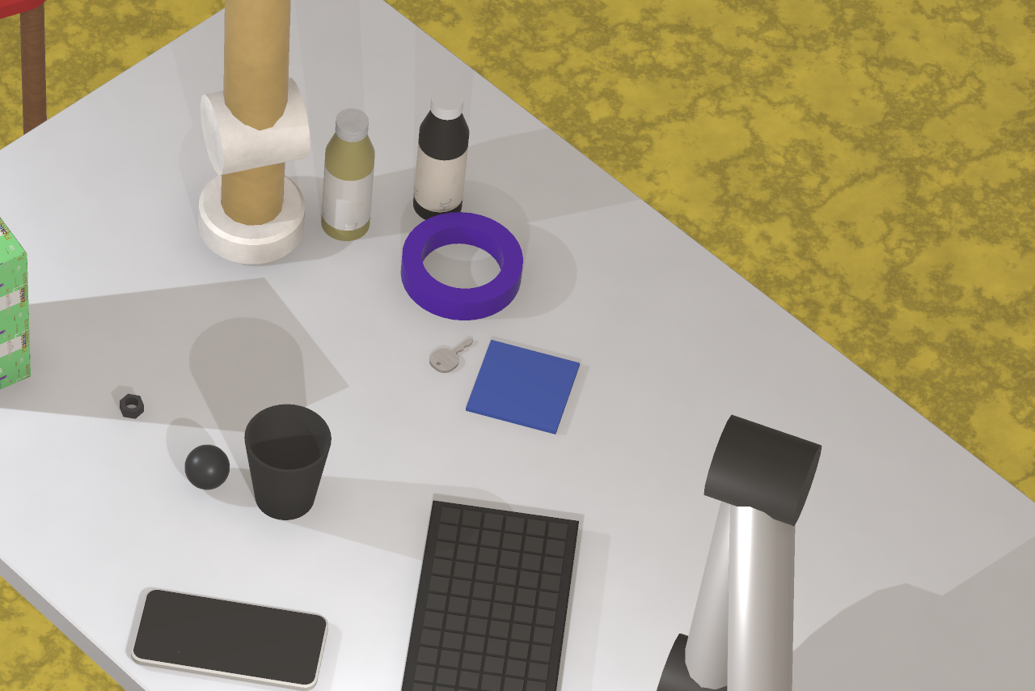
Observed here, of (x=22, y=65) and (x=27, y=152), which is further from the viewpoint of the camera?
(x=22, y=65)

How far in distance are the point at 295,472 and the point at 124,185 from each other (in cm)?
43.9

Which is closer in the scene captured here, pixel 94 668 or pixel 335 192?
pixel 335 192

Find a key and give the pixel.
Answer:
(447, 358)

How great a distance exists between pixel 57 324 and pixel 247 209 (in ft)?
0.668

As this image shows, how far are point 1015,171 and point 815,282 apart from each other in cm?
34.1

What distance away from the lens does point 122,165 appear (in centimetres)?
359.1

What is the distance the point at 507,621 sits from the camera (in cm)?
326.9

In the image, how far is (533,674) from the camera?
3.233 meters

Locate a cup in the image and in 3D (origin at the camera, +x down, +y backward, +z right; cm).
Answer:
[286,459], at (10.0, -335.5, -20.4)

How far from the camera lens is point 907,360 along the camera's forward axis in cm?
467.0

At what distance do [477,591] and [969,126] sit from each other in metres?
1.831

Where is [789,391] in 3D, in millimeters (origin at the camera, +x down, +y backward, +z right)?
(42, -3478, 249)

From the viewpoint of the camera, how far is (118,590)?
3.275 meters

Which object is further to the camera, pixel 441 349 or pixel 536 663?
pixel 441 349

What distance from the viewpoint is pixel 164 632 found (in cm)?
324.1

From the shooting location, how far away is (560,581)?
330.2 cm

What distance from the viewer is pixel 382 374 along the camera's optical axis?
135.94 inches

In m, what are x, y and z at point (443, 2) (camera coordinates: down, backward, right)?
(-0.452, -5.004, -0.097)
